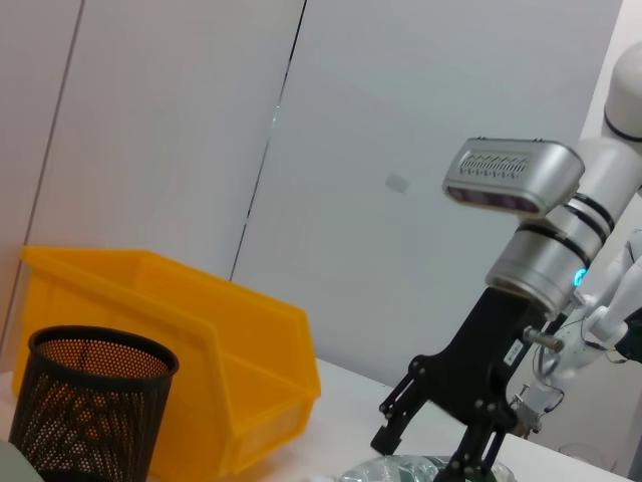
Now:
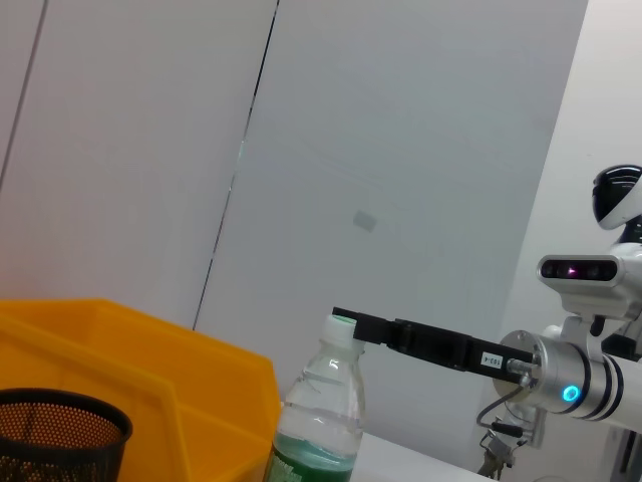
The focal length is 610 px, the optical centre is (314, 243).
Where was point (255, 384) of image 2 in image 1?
[290, 333]
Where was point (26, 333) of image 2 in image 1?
[77, 277]
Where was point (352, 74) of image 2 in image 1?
[390, 33]
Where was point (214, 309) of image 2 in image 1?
[249, 266]
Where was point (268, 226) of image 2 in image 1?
[303, 186]
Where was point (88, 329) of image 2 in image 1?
[132, 278]
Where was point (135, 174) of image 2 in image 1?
[176, 130]
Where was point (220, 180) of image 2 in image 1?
[256, 139]
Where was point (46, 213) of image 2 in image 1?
[93, 166]
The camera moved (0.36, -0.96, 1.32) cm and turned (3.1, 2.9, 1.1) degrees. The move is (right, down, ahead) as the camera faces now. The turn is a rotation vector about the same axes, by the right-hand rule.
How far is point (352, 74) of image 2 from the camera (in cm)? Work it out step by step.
Same point in image 1: (390, 33)
Lens distortion: small
Corrected for the turn = (390, 33) rotated by (-3.1, -2.9, -1.1) degrees = (354, 69)
Parallax in y = 69 − 74 = -5 px, too small to triangulate
Estimated depth ≈ 82.3 cm
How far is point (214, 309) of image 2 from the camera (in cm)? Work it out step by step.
Same point in image 1: (249, 266)
Lens distortion: small
Corrected for the turn = (249, 266) rotated by (-3.1, -2.9, -1.1) degrees = (218, 301)
Parallax in y = 301 − 309 = -8 px, too small to triangulate
Estimated depth ≈ 86.0 cm
